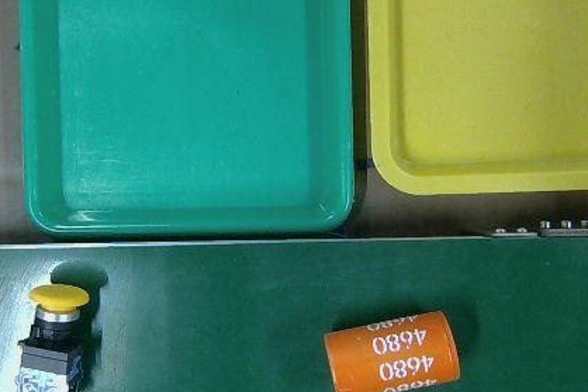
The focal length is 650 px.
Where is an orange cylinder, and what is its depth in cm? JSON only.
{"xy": [397, 354], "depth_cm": 43.0}
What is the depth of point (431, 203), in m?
0.517
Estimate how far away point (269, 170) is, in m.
0.519
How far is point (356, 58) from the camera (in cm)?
51.3
